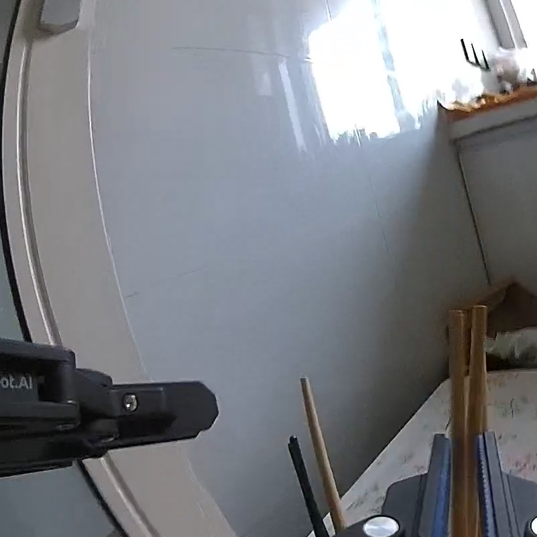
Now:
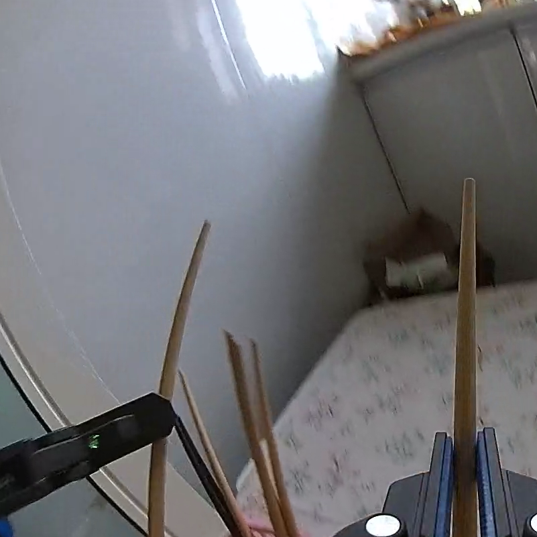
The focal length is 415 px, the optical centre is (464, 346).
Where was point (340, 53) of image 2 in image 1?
[440, 108]
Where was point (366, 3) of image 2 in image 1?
[459, 68]
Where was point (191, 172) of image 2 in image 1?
[286, 185]
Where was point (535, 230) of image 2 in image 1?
out of view
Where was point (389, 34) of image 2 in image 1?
[481, 100]
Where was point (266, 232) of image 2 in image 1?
[355, 272]
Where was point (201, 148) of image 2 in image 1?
[300, 162]
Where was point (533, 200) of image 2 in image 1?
out of view
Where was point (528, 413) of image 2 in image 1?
out of view
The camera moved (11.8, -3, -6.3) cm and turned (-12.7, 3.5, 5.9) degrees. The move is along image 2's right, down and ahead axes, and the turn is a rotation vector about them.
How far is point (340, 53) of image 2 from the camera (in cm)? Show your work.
Same point in image 1: (440, 108)
Lens distortion: too large to triangulate
Estimated depth: about 78.2 cm
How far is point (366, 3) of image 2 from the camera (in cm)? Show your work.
Same point in image 1: (459, 68)
Lens distortion: too large to triangulate
Estimated depth: about 86.3 cm
